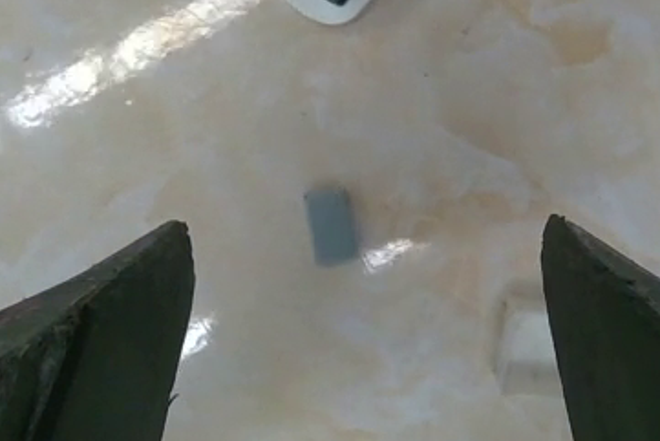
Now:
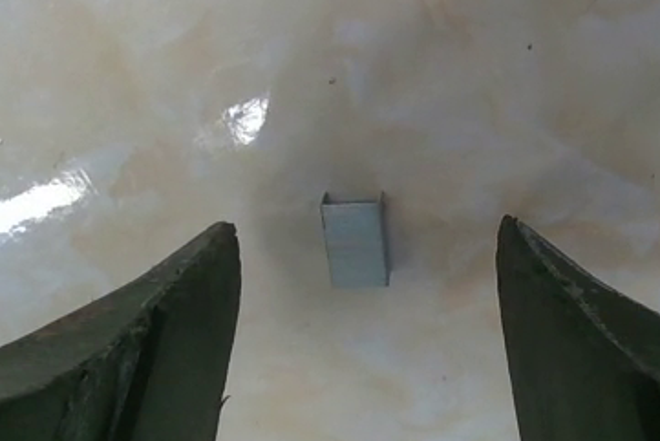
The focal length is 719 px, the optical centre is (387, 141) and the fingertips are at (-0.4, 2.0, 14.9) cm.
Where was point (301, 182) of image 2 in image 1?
[288, 189]
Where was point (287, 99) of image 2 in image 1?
[274, 130]
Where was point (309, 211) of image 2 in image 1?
[295, 208]
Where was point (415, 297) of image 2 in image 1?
[376, 269]
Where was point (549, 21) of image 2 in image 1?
[435, 57]
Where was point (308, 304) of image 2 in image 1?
[297, 289]
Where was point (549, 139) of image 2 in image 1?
[448, 136]
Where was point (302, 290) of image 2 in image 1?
[293, 276]
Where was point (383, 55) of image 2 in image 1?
[335, 93]
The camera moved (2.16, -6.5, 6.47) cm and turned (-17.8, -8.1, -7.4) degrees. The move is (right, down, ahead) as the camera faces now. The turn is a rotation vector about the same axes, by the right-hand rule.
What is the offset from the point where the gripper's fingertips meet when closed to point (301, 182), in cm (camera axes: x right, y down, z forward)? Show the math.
Match in image 1: (288, 189)
Lens distortion: small
With the camera's turn undone = (288, 189) rotated by (17.8, 8.1, 7.4) degrees = (399, -44)
Shift in y = -44 - 182 = -226 px
Pixels from centre = -44 - 141 = -185 px
Depth = (focal length * move down - pixels from centre * move ahead) / shift = (719 * (-6.5) - (-185) * 6.47) / (-226) = (-4673.5 - (-1196.95)) / (-226) = -3476.55 / (-226) = 15.4 cm
Right of the camera = (x - centre x) * depth / focal length = (301 - 387) * 15.4 / 719 = -1.8 cm
Down from the camera = (y - centre y) * depth / focal length = (182 - 141) * 15.4 / 719 = 0.9 cm
Offset = (right, down, depth) - fingertips = (-1.8, 0.9, 15.4) - (-0.4, 2.0, 14.9) = (-1.4, -1.1, 0.5) cm
Would closing now pinch that exact spot? maybe
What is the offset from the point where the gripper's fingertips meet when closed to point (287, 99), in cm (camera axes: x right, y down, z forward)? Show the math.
Match in image 1: (274, 130)
Lens distortion: small
With the camera's turn undone = (274, 130) rotated by (17.8, 8.1, 7.4) degrees = (391, -109)
Shift in y = -109 - 99 = -208 px
Pixels from centre = -109 - 141 = -250 px
Depth = (focal length * move down - pixels from centre * move ahead) / shift = (719 * (-6.5) - (-250) * 6.47) / (-208) = (-4673.5 - (-1617.5)) / (-208) = -3056 / (-208) = 14.7 cm
Right of the camera = (x - centre x) * depth / focal length = (287 - 387) * 14.7 / 719 = -2.0 cm
Down from the camera = (y - centre y) * depth / focal length = (99 - 141) * 14.7 / 719 = -0.9 cm
Offset = (right, down, depth) - fingertips = (-2.0, -0.9, 14.7) - (-0.4, 2.0, 14.9) = (-1.6, -2.9, -0.2) cm
Would closing now pinch that exact spot? no
